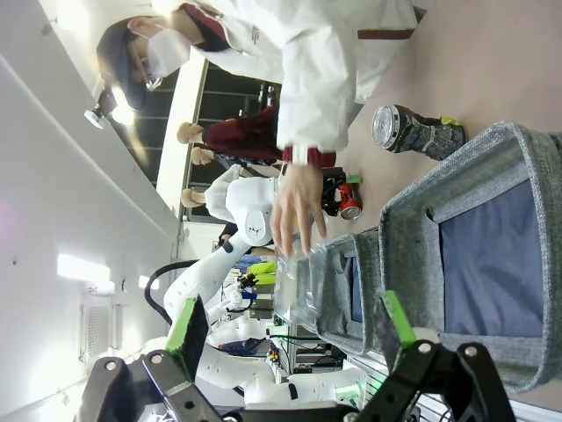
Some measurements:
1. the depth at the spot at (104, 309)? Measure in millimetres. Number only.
2717
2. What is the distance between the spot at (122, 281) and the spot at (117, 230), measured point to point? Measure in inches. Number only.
22.8
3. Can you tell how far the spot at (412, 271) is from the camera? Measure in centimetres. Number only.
44.6
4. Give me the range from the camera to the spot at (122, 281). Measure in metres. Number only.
3.230
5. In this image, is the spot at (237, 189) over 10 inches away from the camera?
yes
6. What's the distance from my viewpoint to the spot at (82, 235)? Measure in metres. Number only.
2.430
